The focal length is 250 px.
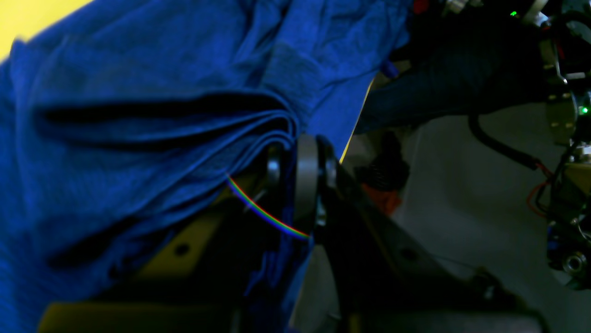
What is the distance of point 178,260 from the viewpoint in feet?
0.191

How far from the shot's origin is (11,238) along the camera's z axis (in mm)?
83

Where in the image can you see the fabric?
(138, 138)

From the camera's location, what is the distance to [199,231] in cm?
6.7

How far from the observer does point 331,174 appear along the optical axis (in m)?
0.092
